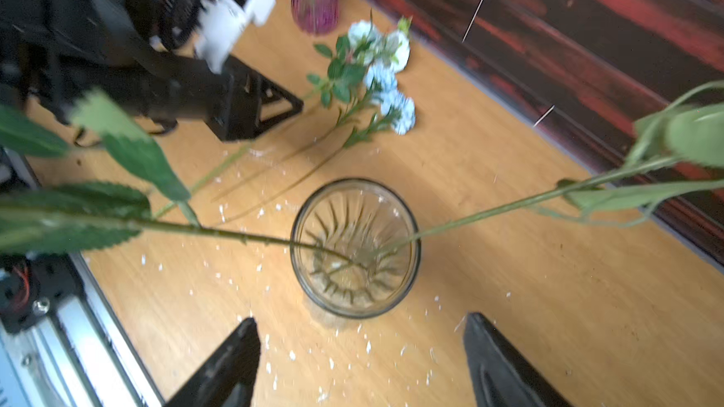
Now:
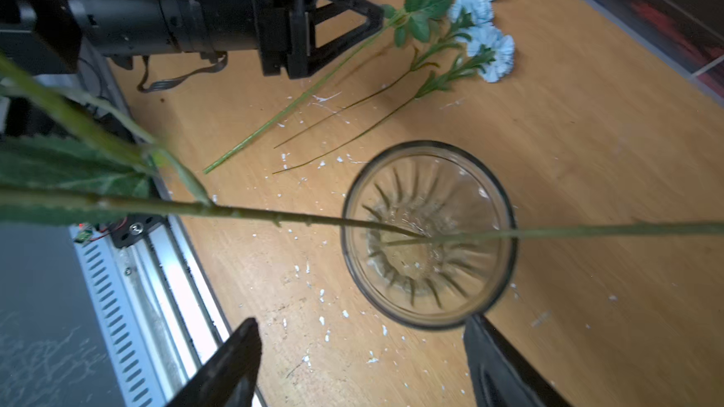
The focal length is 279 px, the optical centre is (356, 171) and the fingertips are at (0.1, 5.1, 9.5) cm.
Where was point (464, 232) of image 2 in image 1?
[386, 244]
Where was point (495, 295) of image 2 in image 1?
[409, 283]
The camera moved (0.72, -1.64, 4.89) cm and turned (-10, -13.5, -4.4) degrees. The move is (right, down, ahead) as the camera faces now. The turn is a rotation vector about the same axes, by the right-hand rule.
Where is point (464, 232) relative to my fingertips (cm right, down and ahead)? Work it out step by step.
Match in image 1: (386, 244)
Lens distortion: small, but non-square pixels can throw off triangulation
Depth by eye ≈ 17.1 cm
Right of the camera ≈ 6.6 cm
Down from the camera ≈ 3.5 cm
Offset = (right, down, depth) − fingertips = (6.6, 3.5, 17.1) − (0.1, 5.1, 9.5) = (6.5, -1.6, 7.6) cm
If I closed now, would that point be between the fingertips? no
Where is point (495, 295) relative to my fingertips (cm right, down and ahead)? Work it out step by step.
Match in image 1: (409, 283)
Lens distortion: small
Corrected for the turn = (409, 283) rotated by (10, 13.5, 4.4) degrees = (469, 242)
Disparity in y = 242 − 295 = -53 px
Pixels from centre = 242 − 171 = 71 px
Depth = (focal length × move down − pixels from centre × move ahead) ÷ disparity = (279 × (-1.64) − 71 × 4.89) ÷ (-53) = (-457.56 − 347.19) ÷ (-53) = -804.75 ÷ (-53) = 15.2 cm
Right of the camera ≈ 7.5 cm
Down from the camera ≈ 6.3 cm
Offset = (right, down, depth) − fingertips = (7.5, 6.3, 15.2) − (0.1, 5.1, 9.5) = (7.4, 1.2, 5.7) cm
If I closed now, would that point be between the fingertips? no
